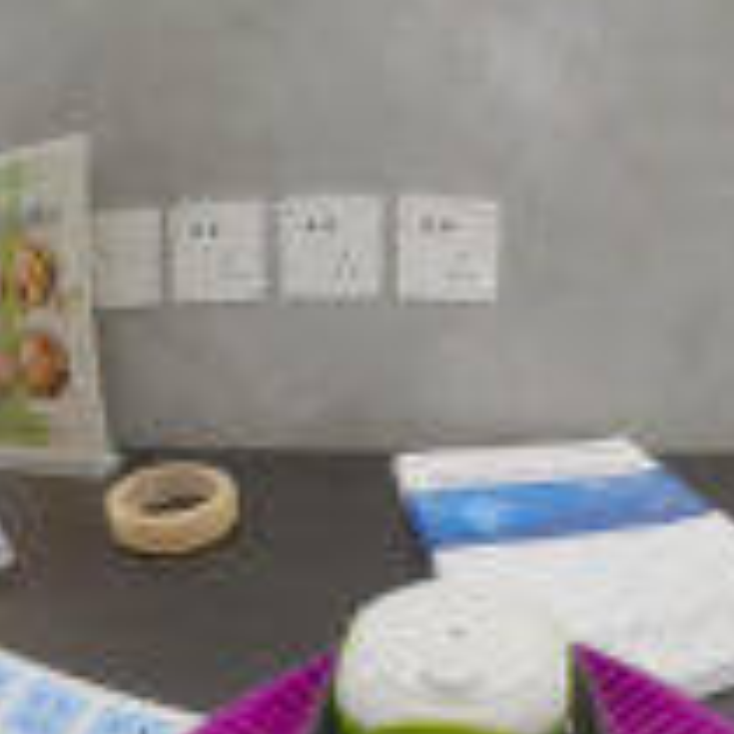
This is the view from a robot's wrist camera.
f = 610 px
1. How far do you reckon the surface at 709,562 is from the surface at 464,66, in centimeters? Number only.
43.8
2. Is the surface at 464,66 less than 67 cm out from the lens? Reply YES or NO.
YES
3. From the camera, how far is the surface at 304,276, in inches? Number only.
20.9
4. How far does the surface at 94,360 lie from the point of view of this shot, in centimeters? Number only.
51.3
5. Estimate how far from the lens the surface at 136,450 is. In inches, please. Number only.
23.1
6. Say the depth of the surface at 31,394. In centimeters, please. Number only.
53.0
